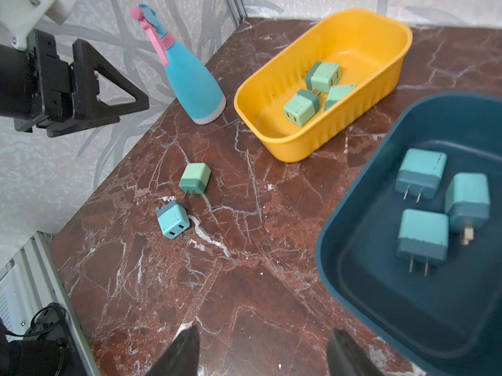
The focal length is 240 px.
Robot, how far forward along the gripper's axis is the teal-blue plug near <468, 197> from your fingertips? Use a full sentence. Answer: To be level with the teal-blue plug near <468, 197>, the gripper must still advance 14.5 cm.
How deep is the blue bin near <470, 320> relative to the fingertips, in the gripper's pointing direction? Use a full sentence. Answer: Depth-wise, along the approach, the blue bin lies in front of the fingers by 9.0 cm.
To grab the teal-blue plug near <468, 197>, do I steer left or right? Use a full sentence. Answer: Horizontally, the teal-blue plug near <468, 197> is offset from the gripper to the right.
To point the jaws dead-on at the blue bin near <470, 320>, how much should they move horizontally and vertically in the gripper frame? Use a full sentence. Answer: Aligning the claw with the blue bin near <470, 320> in the gripper's own frame takes 19.1 cm to the right and 9.9 cm down.
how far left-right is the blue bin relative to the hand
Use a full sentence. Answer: The side offset from the fingertips to the blue bin works out to 19.1 cm to the right.
